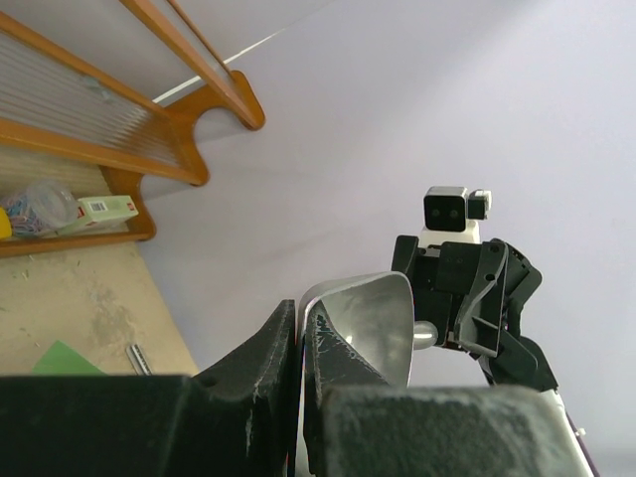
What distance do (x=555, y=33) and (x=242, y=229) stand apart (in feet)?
2.020

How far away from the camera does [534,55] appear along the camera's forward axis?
0.630 metres

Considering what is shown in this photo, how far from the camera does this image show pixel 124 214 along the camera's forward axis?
57.3cm

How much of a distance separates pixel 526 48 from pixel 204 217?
618 mm

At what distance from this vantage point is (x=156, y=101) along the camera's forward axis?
2.228 feet

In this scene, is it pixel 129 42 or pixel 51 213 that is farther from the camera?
pixel 129 42

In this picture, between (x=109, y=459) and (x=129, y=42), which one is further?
(x=129, y=42)

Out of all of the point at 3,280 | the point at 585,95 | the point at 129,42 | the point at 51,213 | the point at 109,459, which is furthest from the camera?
the point at 585,95

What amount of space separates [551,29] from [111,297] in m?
0.805

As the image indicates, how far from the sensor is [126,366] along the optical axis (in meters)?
0.522

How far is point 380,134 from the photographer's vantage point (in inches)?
26.05

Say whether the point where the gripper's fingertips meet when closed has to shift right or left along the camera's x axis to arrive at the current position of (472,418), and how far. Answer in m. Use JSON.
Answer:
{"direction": "right", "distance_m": 0.021}

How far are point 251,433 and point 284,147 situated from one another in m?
0.657

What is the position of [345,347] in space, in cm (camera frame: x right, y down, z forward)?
(0.6, 2.6, 9.6)

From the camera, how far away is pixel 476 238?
15.50 inches

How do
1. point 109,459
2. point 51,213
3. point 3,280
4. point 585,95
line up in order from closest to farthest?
point 109,459
point 3,280
point 51,213
point 585,95

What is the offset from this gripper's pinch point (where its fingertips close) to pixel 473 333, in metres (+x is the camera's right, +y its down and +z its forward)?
(0.133, 0.051, 0.170)

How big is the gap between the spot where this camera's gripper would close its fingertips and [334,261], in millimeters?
538

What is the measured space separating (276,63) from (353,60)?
132mm

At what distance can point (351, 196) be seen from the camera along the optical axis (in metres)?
0.674

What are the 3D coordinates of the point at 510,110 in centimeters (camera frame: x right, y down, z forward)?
(31.2, -21.8, 63.9)

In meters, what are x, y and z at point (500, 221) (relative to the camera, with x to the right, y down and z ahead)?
(0.302, -0.035, 0.655)

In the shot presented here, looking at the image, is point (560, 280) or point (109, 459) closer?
point (109, 459)

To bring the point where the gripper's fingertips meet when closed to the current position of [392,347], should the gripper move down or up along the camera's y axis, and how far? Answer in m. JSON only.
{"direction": "down", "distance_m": 0.033}

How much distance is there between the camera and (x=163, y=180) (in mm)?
700

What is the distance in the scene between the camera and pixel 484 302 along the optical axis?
0.340m

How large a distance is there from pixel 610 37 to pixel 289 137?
0.547 metres
